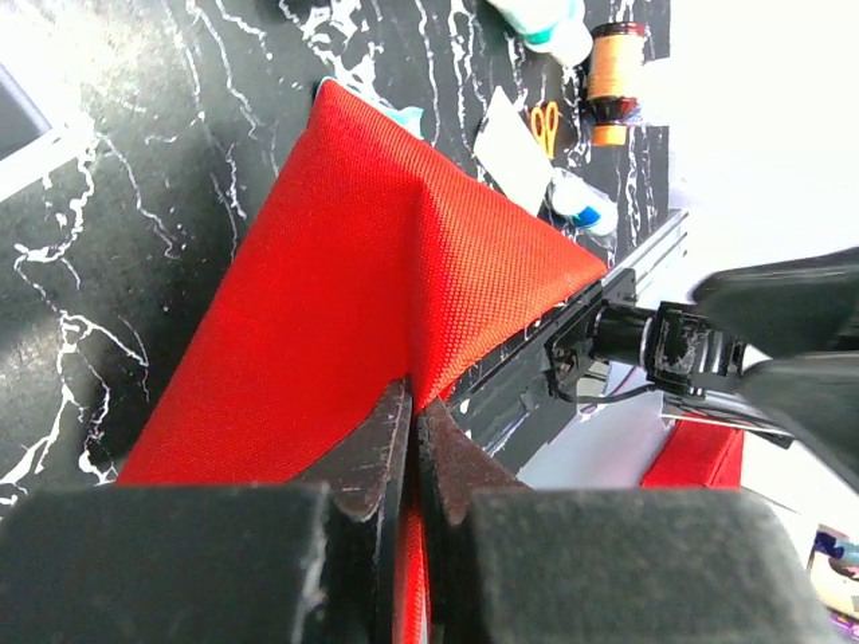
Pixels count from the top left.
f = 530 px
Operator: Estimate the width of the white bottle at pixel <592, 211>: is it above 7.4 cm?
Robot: nope
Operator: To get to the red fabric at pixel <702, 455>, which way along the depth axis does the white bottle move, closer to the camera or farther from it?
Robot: farther
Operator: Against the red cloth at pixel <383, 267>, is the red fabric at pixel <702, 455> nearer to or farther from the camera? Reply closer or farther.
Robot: farther
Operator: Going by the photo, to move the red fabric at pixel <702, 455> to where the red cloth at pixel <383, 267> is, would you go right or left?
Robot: left
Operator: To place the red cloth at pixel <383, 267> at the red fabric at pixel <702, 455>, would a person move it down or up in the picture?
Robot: down
